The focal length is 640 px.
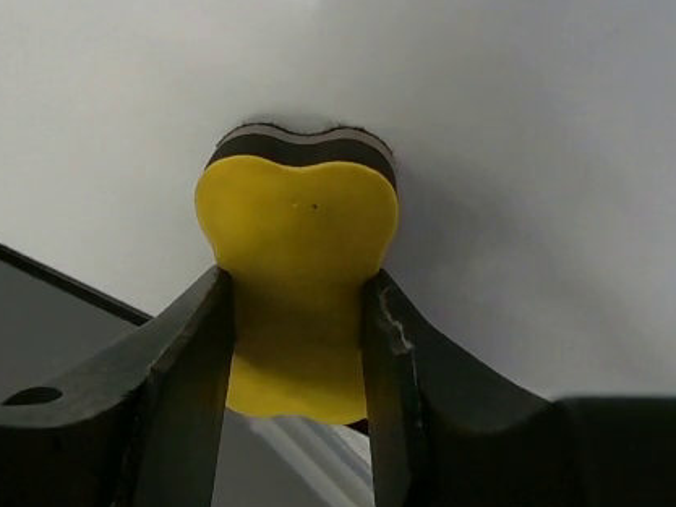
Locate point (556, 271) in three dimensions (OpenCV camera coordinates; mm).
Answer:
(57, 5, 168)

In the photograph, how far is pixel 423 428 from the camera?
0.230 ft

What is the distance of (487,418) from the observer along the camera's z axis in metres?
0.069

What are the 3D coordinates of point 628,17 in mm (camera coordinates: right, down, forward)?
(63, -52, 136)

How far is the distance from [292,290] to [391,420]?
4.8cm

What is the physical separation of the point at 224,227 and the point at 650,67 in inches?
3.93

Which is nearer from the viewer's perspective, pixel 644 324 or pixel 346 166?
pixel 346 166

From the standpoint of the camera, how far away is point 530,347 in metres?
0.180

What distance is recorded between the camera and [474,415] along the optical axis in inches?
2.77

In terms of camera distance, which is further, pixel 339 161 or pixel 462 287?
pixel 462 287

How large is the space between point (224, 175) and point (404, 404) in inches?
2.44

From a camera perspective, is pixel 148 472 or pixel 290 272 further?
pixel 290 272

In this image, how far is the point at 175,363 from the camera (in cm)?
9.1

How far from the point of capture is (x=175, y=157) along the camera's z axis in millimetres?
152

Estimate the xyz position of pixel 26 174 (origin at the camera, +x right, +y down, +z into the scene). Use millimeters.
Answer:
(-80, -20, 159)

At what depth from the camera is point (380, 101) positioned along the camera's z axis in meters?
0.144

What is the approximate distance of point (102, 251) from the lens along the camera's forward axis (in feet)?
0.542

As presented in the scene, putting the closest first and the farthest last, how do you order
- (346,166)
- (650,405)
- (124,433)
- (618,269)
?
(650,405), (124,433), (346,166), (618,269)

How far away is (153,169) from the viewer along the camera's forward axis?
0.505 ft

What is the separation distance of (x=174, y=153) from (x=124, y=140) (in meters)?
0.013

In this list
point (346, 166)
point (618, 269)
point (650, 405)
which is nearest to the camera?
point (650, 405)

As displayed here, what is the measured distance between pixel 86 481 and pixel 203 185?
0.246 feet

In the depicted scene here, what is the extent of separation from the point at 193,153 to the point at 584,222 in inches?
3.87
